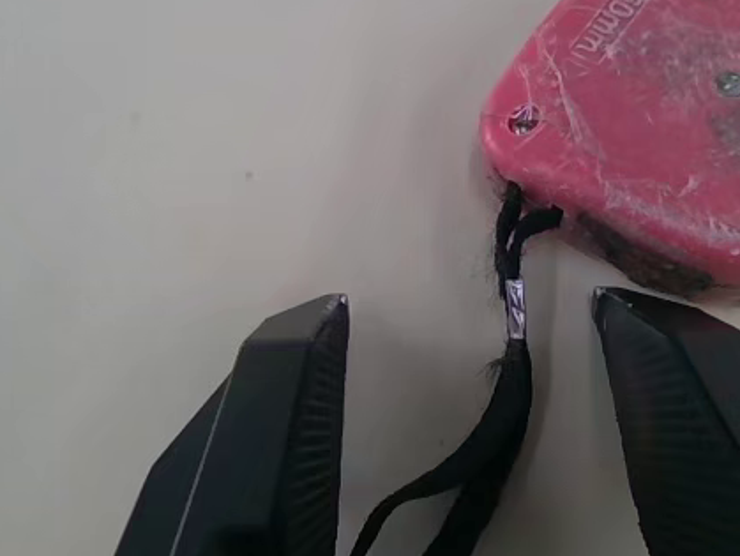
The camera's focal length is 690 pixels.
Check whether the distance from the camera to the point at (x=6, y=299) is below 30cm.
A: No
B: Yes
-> B
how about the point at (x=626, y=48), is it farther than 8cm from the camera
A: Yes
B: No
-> A
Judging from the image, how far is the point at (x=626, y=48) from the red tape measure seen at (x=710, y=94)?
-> 1.4cm
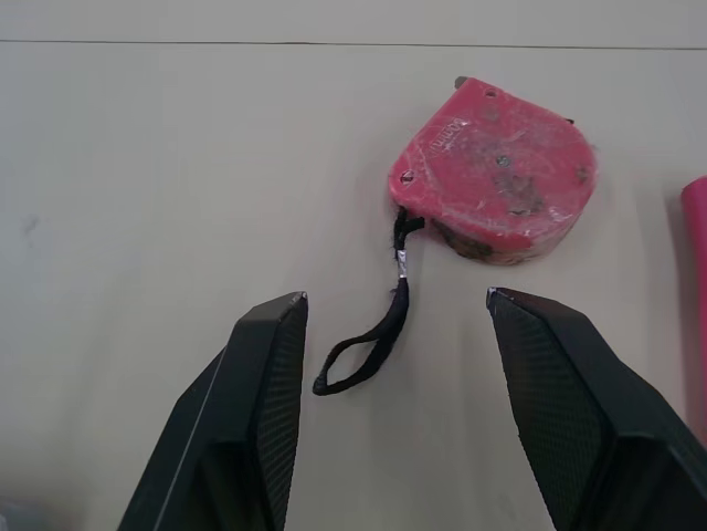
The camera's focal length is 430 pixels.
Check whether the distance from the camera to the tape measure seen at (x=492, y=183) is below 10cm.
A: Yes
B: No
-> B
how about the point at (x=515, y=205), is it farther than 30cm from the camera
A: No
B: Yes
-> A
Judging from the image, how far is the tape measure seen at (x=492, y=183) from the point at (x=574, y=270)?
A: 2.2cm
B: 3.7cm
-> B
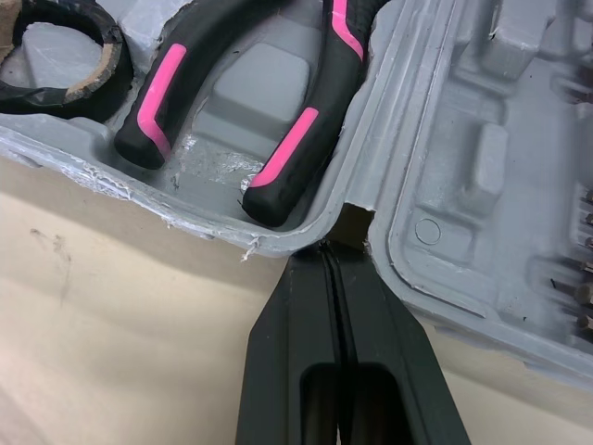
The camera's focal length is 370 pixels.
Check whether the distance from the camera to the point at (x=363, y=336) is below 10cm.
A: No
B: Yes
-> B
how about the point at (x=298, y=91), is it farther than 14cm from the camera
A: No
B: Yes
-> A
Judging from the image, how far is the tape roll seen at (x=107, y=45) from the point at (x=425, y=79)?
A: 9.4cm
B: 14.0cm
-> A
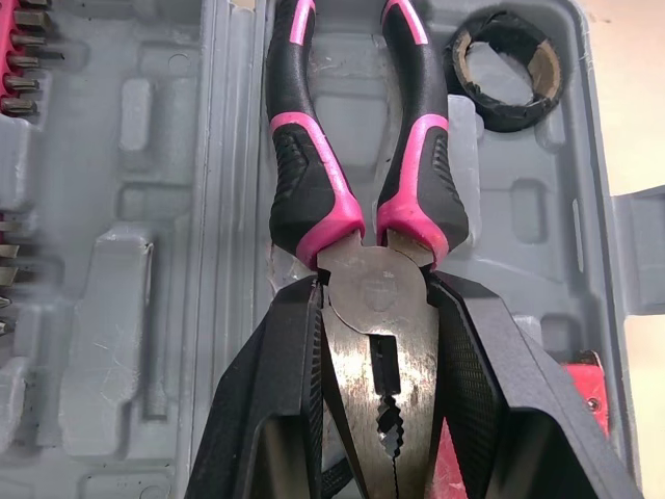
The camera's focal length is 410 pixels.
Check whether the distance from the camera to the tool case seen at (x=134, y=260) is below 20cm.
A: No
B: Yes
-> B
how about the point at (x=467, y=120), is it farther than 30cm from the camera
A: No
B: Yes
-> A
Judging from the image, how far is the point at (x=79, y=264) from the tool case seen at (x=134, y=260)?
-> 2.2cm
